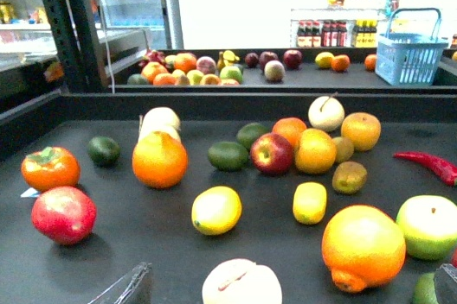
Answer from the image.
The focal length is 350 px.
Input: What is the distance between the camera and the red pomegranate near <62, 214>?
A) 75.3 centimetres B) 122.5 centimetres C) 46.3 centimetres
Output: C)
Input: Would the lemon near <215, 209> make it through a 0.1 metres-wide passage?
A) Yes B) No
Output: A)
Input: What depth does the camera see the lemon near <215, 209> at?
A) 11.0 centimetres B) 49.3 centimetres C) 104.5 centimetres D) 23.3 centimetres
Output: B)
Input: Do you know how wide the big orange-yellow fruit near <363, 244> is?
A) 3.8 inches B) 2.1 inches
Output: A)
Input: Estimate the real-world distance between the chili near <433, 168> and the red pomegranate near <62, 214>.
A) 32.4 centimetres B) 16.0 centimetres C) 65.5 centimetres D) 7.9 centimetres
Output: C)
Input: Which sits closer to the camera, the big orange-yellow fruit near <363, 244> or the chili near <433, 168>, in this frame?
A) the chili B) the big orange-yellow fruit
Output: B)
